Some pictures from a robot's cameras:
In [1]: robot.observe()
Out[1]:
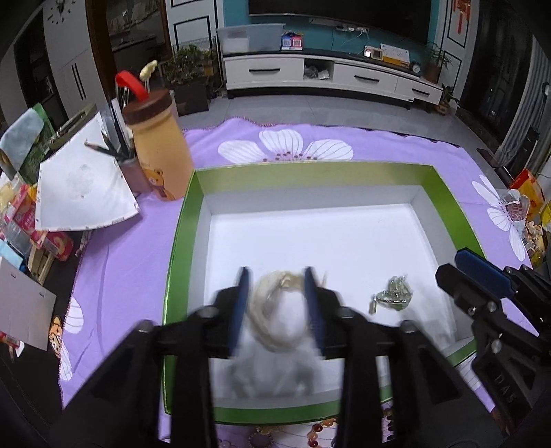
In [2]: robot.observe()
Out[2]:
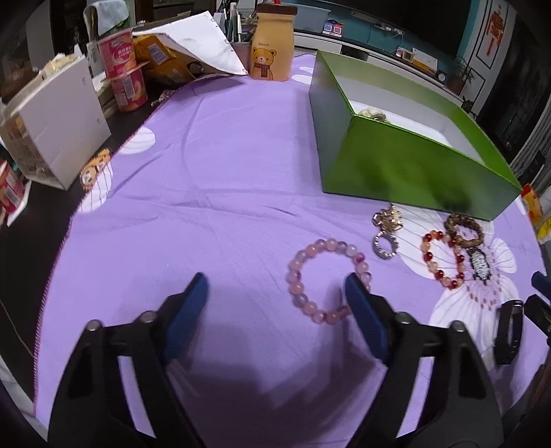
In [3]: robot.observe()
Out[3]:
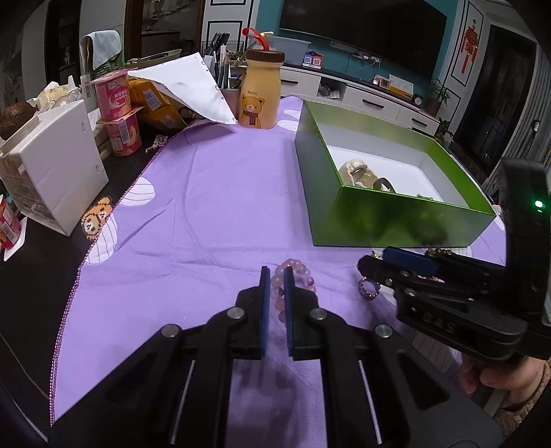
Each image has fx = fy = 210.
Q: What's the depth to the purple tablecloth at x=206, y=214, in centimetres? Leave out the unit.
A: 19.9
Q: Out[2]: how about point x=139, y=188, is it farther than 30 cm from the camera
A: no
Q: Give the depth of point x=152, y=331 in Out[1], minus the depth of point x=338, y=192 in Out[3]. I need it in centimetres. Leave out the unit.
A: -8.2
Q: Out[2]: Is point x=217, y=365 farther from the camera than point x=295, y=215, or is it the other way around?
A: point x=295, y=215
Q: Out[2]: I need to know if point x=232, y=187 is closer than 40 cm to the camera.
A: yes
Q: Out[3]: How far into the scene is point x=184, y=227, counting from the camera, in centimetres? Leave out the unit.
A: 18.4
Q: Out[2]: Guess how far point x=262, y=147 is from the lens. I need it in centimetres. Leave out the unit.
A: 18.9
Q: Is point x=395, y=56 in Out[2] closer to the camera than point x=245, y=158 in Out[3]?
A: no
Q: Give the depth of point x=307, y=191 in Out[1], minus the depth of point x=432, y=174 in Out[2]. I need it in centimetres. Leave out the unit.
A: 9.0
